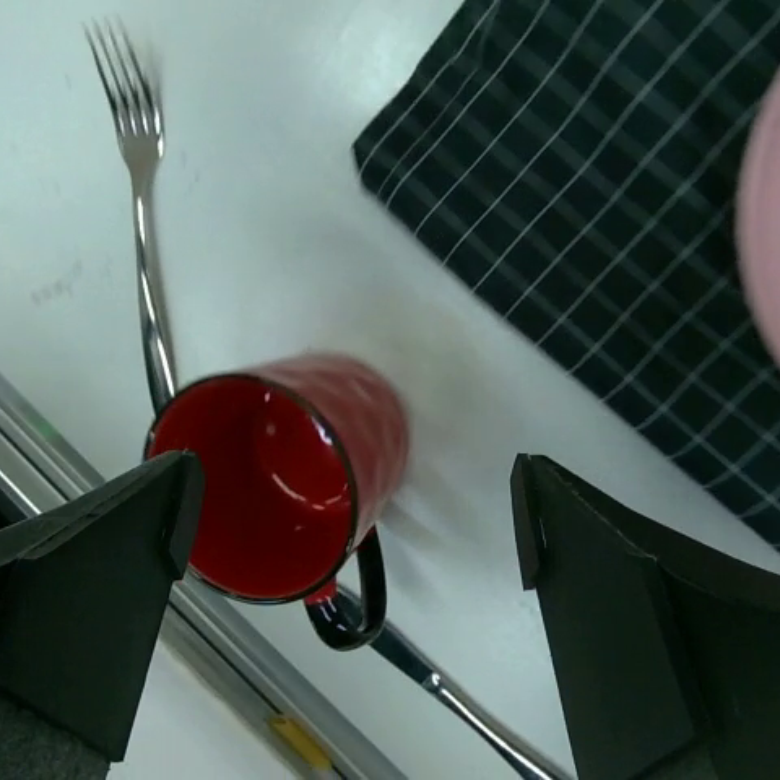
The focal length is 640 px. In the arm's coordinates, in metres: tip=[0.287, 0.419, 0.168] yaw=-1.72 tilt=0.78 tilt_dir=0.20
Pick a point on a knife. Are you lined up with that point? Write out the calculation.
Knife: at (459, 702)
Spot straight below the gripper: (470, 382)
Offset right in the image ≈ -0.002 m
Offset up in the image ≈ -0.160 m
Image right, in the arm's axes = (cos(yaw), sin(yaw)) = (cos(-1.72), sin(-1.72)) = (-0.149, -0.989)
Image up, in the arm's axes = (-sin(yaw), cos(yaw)) = (0.989, -0.149)
Move = offset right × image right + offset up × image up = -0.002 × (-0.149, -0.989) + (-0.160) × (0.989, -0.149) = (-0.158, 0.026) m
Goal = tip + move = (0.287, 0.419) + (-0.158, 0.026) = (0.129, 0.445) m
Length of the move = √((-0.158)² + 0.026²) = 0.160 m
Lined up (within 0.02 m)? 0.160 ≥ 0.02, so no
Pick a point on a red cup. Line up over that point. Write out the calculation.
Red cup: at (296, 439)
Spot straight below the gripper: (470, 382)
Offset right in the image ≈ -0.083 m
Offset up in the image ≈ -0.031 m
Image right, in the arm's axes = (cos(yaw), sin(yaw)) = (cos(-1.72), sin(-1.72)) = (-0.149, -0.989)
Image up, in the arm's axes = (-sin(yaw), cos(yaw)) = (0.989, -0.149)
Move = offset right × image right + offset up × image up = -0.083 × (-0.149, -0.989) + (-0.031) × (0.989, -0.149) = (-0.018, 0.087) m
Goal = tip + move = (0.287, 0.419) + (-0.018, 0.087) = (0.269, 0.506) m
Length of the move = √((-0.018)² + 0.087²) = 0.089 m
Lined up to begin with (within 0.02 m)? 0.089 ≥ 0.02, so no
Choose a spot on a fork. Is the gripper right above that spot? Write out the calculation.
Fork: at (134, 101)
Spot straight below the gripper: (470, 382)
Offset right in the image ≈ -0.165 m
Offset up in the image ≈ 0.132 m
Image right, in the arm's axes = (cos(yaw), sin(yaw)) = (cos(-1.72), sin(-1.72)) = (-0.149, -0.989)
Image up, in the arm's axes = (-sin(yaw), cos(yaw)) = (0.989, -0.149)
Move = offset right × image right + offset up × image up = -0.165 × (-0.149, -0.989) + 0.132 × (0.989, -0.149) = (0.155, 0.144) m
Goal = tip + move = (0.287, 0.419) + (0.155, 0.144) = (0.442, 0.563) m
Length of the move = √(0.155² + 0.144²) = 0.212 m
Lined up (within 0.02 m)? 0.212 ≥ 0.02, so no
